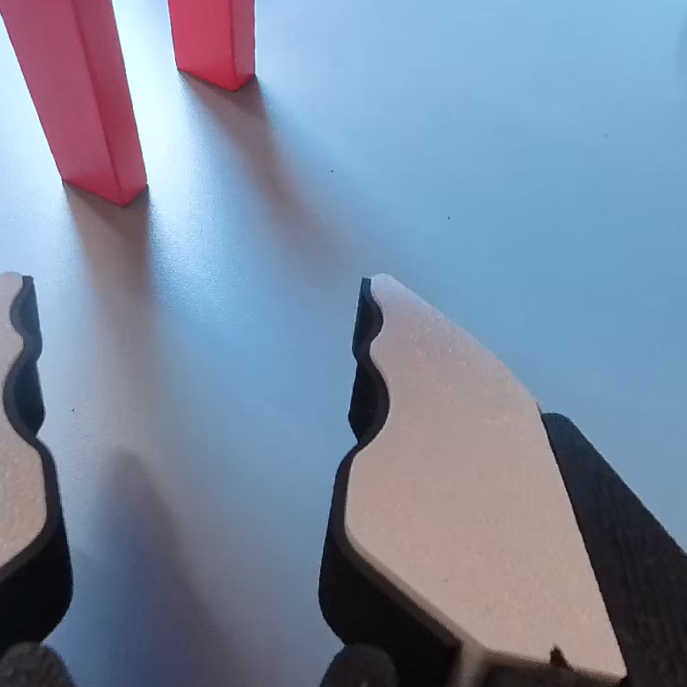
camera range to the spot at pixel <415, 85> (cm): 24.7
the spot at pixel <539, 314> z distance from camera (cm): 20.1
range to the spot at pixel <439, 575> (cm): 7.3
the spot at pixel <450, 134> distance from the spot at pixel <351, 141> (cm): 3.4
